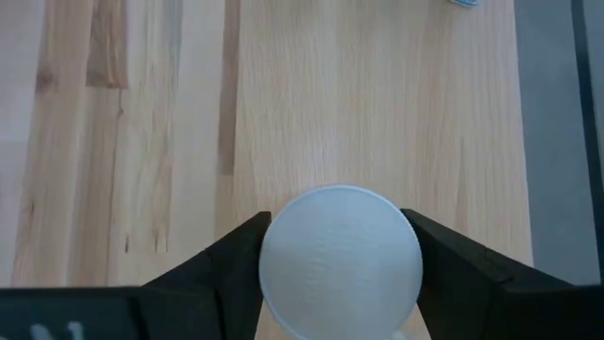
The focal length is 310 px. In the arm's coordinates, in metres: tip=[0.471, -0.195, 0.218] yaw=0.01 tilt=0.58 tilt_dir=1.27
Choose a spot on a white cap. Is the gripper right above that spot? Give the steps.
White cap: at (341, 254)
Going straight down, the gripper lands at: (334, 224)
Gap right in the image ≈ -0.006 m, ignoring height (the point only appears right of the landing spot because of the viewpoint)
Gap up in the image ≈ -0.008 m
Image right, in the arm's axes = (cos(yaw), sin(yaw)) = (cos(0.01), sin(0.01)) = (1.000, 0.010)
Image up, in the arm's axes = (-sin(yaw), cos(yaw)) = (-0.010, 1.000)
Move = gap right · image right + gap up · image up = -0.006 · (1.000, 0.010) + (-0.008) · (-0.010, 1.000) = (-0.006, -0.008) m
Goal = tip + move = (0.471, -0.195) + (-0.006, -0.008) = (0.465, -0.203) m
Length of the move = √((-0.006)² + (-0.008)²) = 0.010 m
Lined up (within 0.02 m)? 0.010 < 0.02, so yes
